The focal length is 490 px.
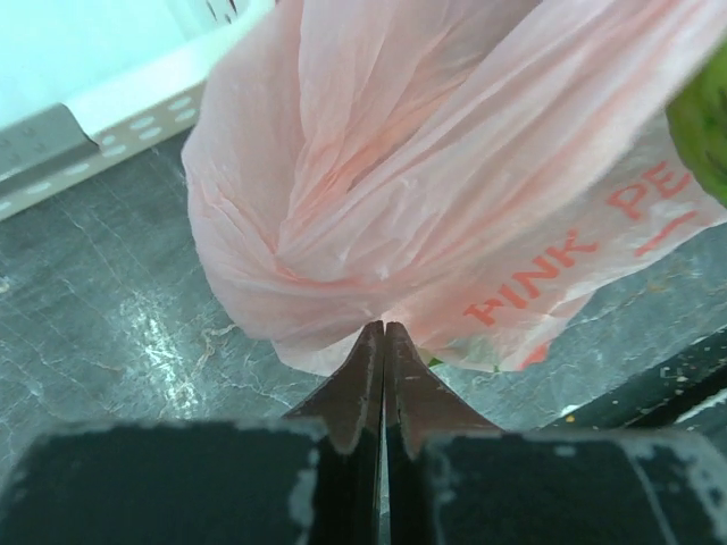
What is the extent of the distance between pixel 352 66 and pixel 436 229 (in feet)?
0.134

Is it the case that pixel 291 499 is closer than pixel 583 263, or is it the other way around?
pixel 291 499

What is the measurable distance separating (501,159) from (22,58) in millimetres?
203

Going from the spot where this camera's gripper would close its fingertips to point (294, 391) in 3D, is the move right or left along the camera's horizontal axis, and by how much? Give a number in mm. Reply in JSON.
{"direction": "left", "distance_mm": 38}

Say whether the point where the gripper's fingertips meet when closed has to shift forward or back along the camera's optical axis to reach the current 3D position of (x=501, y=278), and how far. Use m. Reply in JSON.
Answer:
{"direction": "forward", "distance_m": 0.027}

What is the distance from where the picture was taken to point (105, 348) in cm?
21.0

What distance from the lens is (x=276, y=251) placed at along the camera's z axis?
0.115 meters

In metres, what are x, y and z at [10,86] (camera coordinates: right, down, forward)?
(-0.138, -0.073, 0.200)

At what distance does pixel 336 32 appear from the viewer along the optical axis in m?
0.107

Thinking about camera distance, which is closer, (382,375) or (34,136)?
(382,375)

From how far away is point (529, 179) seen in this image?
9.3cm

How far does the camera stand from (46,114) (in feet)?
0.426

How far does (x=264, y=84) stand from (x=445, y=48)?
0.043 m

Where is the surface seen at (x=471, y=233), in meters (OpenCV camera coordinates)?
(0.022, -0.008, 0.099)

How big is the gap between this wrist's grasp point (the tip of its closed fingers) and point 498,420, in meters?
0.126

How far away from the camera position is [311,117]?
10.9cm

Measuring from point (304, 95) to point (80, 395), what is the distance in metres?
0.169

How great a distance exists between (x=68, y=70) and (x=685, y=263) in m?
0.317

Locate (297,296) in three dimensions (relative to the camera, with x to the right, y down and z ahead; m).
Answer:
(-0.015, 0.006, 0.115)

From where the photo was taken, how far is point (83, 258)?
20.8 cm

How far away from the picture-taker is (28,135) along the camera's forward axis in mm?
129

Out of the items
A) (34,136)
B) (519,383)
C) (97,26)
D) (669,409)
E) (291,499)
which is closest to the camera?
(291,499)

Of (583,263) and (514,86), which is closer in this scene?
(514,86)

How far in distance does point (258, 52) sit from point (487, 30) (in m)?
0.055

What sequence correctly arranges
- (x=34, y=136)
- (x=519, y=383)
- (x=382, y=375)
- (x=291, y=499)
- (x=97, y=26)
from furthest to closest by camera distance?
(x=519, y=383) > (x=97, y=26) > (x=34, y=136) > (x=382, y=375) > (x=291, y=499)

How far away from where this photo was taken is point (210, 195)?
122 mm

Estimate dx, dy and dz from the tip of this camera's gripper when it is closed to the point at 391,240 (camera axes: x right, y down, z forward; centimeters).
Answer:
(-0.1, -2.6, -4.8)
